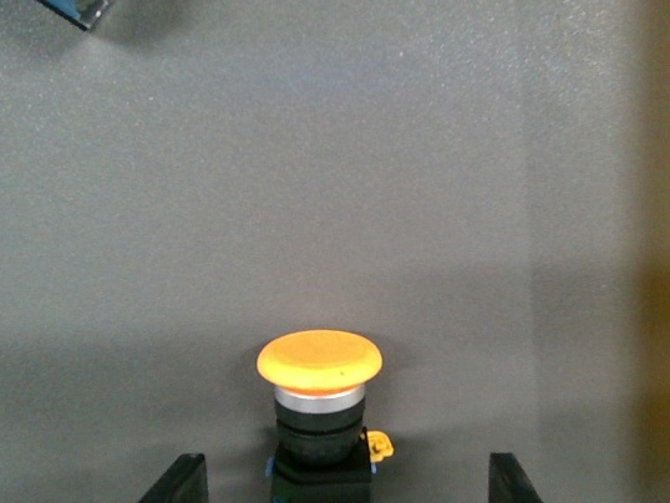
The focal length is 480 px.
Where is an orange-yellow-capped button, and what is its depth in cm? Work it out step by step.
Pixel: (311, 361)
Endpoints: (257, 362), (381, 362)
Span in the image = 381 − 257 = 124 px
Physical span ≈ 4.0 cm
Depth = focal length × physical span ÷ span in the image = 480 × 4.0 ÷ 124 = 15.5 cm
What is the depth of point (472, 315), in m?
0.175
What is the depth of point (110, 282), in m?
0.158
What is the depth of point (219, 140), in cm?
15.2
